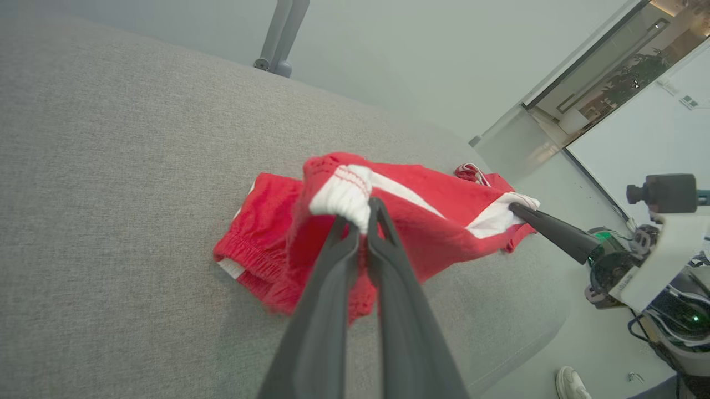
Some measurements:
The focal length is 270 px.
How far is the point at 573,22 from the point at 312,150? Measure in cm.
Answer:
Around 108.7cm
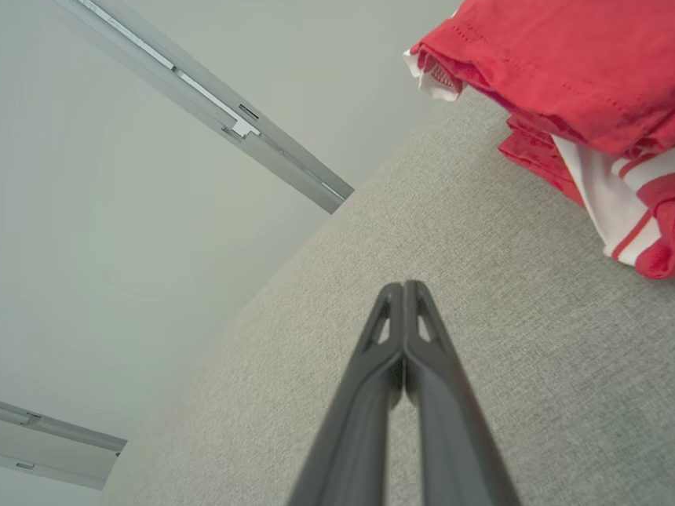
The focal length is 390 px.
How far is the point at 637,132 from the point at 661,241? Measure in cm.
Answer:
Around 4.9cm
